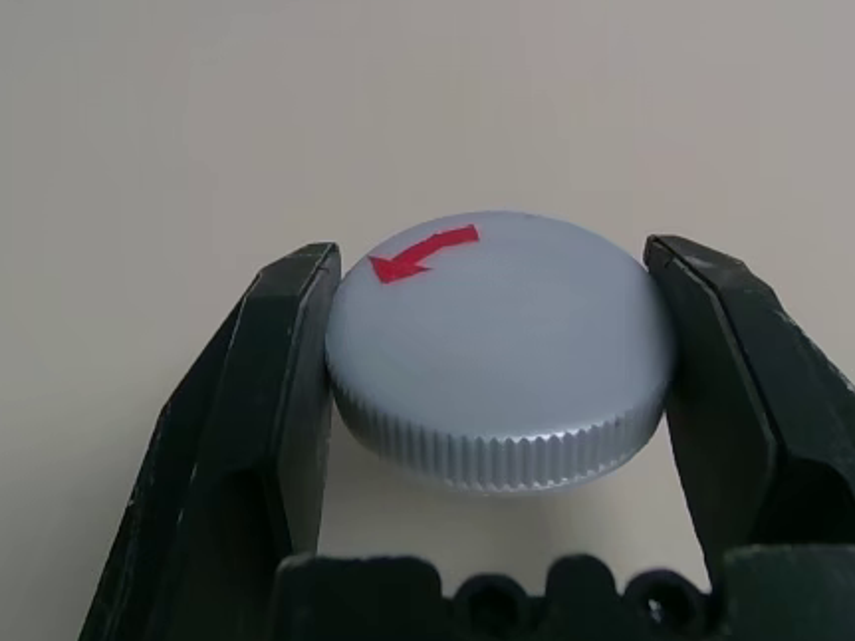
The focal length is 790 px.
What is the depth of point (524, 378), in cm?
10.3
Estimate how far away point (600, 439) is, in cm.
9.9
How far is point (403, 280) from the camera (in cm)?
11.9
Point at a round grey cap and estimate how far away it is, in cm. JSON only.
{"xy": [498, 342], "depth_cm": 10.8}
